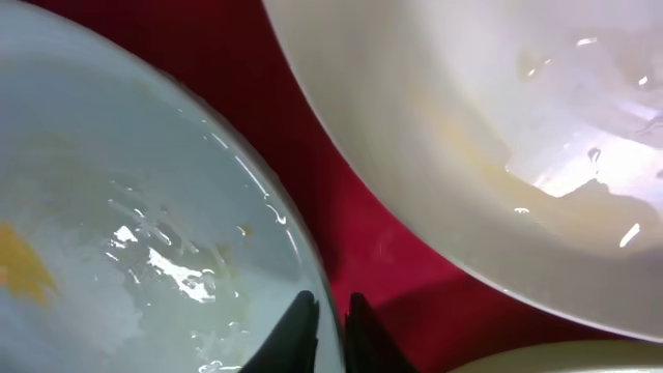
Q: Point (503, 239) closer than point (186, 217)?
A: yes
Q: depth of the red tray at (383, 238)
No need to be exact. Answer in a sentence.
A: The red tray at (383, 238) appears at a camera distance of 98 millimeters.
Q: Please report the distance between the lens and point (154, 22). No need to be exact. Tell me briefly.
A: Along the camera's viewing axis, point (154, 22) is 88 millimeters out.
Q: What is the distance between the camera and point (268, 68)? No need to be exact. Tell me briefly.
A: Point (268, 68) is at a depth of 86 millimeters.
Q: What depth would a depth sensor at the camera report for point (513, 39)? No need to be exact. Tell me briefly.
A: Along the camera's viewing axis, point (513, 39) is 68 millimeters out.
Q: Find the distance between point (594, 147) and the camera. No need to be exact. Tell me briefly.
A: The camera's distance to point (594, 147) comes out to 74 millimeters.
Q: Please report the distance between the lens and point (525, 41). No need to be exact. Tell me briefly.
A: The image puts point (525, 41) at a depth of 68 millimeters.
